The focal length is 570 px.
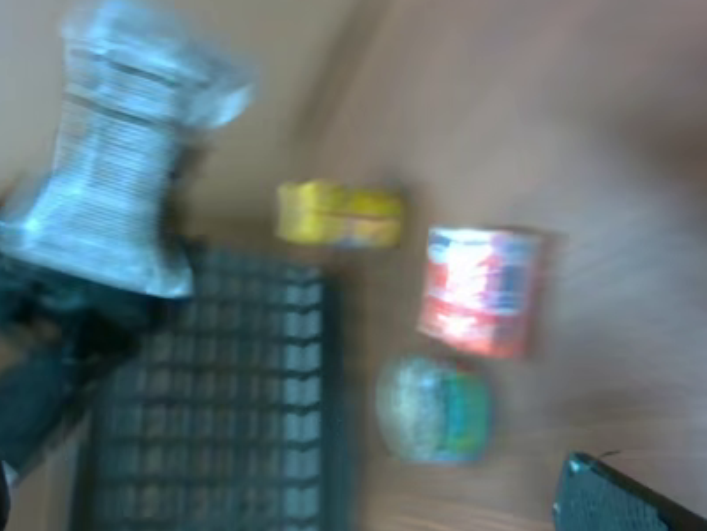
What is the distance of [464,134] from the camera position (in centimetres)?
41.8

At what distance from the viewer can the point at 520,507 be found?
32.6 cm

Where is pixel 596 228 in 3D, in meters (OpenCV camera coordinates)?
(0.115, -0.018, 0.289)

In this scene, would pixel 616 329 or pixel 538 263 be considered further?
pixel 538 263

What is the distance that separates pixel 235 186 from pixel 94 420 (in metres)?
0.574

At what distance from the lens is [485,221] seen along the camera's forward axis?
38.4 cm

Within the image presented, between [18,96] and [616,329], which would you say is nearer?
[616,329]

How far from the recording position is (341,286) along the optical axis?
64.7cm

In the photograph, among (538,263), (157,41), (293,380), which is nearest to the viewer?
(157,41)

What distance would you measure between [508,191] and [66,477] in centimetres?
43.8

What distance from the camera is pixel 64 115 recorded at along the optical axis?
0.784 meters

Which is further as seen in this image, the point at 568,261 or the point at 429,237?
the point at 429,237

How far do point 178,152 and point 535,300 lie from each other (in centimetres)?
20.6

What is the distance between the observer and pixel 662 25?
0.262 meters

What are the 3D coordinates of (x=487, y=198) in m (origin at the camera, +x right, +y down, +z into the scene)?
(0.085, -0.043, 0.384)

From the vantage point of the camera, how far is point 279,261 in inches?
24.79

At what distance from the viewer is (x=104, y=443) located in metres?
0.503

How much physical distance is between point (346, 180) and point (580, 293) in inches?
16.38

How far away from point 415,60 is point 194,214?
0.671 m

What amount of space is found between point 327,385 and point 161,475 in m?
0.188

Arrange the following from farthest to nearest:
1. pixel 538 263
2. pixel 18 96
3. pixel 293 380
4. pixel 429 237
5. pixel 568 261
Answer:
pixel 18 96 > pixel 293 380 > pixel 429 237 > pixel 538 263 > pixel 568 261

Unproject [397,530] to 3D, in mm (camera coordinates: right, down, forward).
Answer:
(35, 217, 473)

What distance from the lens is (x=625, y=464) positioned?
0.261 meters
